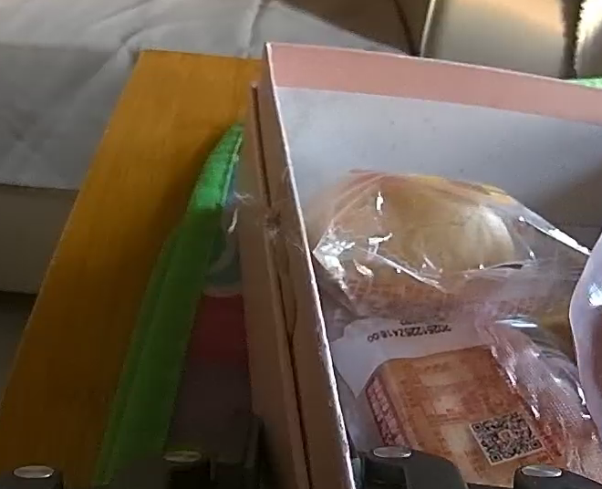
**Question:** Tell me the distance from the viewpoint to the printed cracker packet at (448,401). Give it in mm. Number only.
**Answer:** 156

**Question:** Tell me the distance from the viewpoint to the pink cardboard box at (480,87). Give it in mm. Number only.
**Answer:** 226

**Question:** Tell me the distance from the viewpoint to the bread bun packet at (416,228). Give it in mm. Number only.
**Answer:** 180

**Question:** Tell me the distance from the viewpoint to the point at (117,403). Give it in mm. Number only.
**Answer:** 182

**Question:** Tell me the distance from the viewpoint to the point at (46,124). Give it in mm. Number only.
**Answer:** 668

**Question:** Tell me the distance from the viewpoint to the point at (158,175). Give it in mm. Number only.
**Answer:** 287

